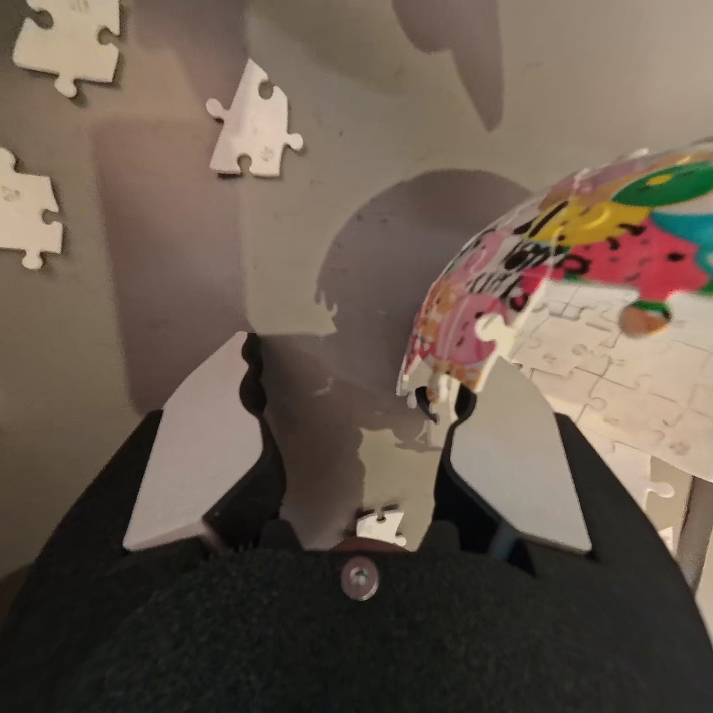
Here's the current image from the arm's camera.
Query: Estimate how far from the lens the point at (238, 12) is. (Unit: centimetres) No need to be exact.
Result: 12 centimetres
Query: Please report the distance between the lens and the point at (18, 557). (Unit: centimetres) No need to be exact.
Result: 15 centimetres
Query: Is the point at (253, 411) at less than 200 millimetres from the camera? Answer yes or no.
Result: Yes
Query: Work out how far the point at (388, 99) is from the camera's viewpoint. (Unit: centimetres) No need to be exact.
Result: 13 centimetres
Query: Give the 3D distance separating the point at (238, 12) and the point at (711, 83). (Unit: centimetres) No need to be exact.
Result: 20 centimetres
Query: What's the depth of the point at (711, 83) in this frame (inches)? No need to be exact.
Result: 6 inches
